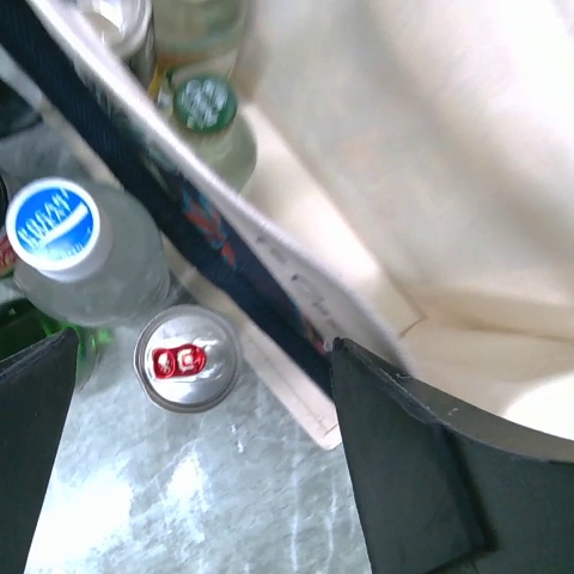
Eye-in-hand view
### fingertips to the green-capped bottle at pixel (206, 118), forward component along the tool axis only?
0.099 m.

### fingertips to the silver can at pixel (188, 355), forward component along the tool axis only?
0.035 m.

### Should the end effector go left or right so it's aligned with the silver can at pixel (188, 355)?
Left.

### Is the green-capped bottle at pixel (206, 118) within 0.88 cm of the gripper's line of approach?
No.

